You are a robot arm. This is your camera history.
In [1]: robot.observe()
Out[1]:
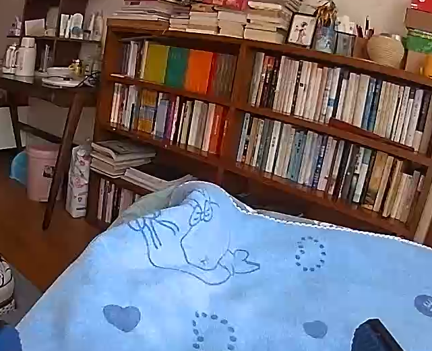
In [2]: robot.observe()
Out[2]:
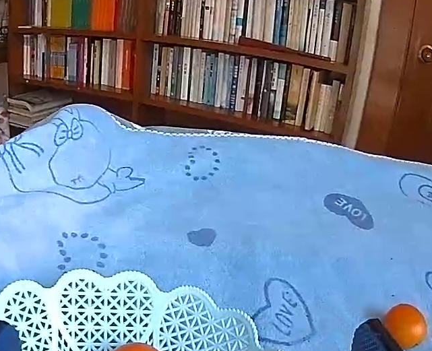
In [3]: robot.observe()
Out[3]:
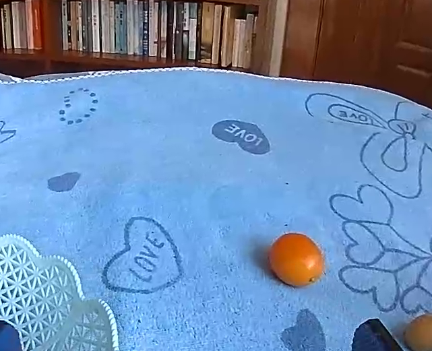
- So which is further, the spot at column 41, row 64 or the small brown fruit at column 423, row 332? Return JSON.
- {"estimate": "spot at column 41, row 64"}
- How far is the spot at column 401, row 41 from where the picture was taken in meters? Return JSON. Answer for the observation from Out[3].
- {"estimate_m": 1.37}
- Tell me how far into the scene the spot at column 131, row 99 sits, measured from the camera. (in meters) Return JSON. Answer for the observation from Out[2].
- {"estimate_m": 1.69}
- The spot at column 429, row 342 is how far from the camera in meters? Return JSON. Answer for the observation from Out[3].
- {"estimate_m": 0.23}
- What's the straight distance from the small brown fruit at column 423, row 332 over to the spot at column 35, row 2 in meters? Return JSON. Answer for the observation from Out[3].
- {"estimate_m": 1.70}
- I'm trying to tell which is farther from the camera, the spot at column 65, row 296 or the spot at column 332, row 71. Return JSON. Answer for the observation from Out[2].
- {"estimate": "spot at column 332, row 71"}
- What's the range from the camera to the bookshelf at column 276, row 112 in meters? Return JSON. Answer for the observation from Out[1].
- {"estimate_m": 1.63}
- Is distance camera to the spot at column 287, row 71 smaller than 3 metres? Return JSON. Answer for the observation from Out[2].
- {"estimate": true}
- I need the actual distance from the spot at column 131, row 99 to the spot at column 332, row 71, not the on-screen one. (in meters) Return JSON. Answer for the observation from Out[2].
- {"estimate_m": 0.82}
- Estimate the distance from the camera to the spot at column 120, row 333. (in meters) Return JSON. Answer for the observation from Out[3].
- {"estimate_m": 0.24}
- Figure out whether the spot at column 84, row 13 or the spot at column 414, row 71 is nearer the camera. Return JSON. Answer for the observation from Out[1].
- {"estimate": "spot at column 414, row 71"}
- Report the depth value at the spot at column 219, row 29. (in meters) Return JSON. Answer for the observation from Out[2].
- {"estimate_m": 1.50}
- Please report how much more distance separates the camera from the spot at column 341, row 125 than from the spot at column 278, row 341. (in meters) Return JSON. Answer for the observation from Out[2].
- {"estimate_m": 1.11}
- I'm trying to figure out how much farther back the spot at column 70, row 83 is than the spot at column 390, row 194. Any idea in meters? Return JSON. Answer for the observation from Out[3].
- {"estimate_m": 0.12}
